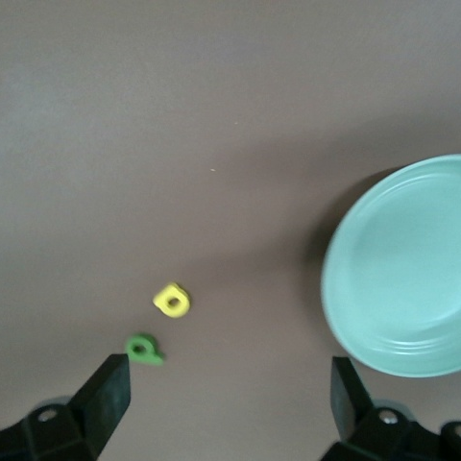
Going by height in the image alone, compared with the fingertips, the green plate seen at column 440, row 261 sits higher.
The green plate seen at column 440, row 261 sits 9.5 inches from the gripper's fingertips.
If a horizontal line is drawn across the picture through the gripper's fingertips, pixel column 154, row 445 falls below it.
